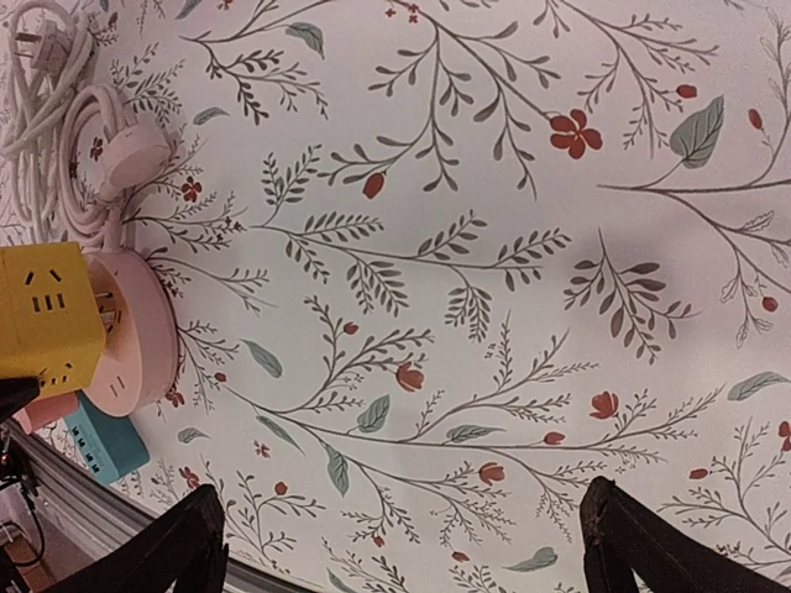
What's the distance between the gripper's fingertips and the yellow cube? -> 15.9 cm
